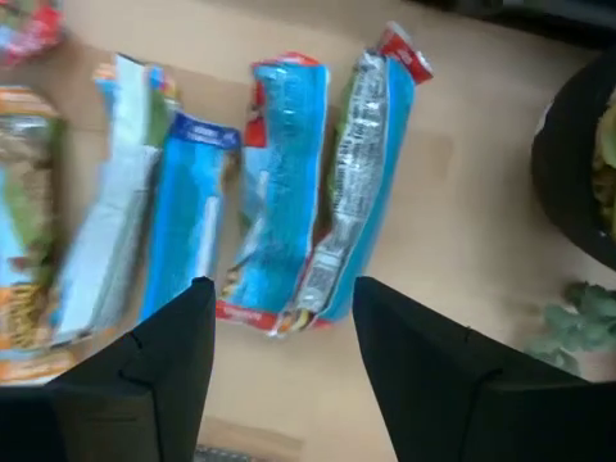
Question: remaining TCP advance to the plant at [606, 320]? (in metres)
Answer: 0.039

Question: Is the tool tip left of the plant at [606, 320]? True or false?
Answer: true

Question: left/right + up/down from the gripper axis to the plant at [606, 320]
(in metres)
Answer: 0.123 to the right / 0.032 down

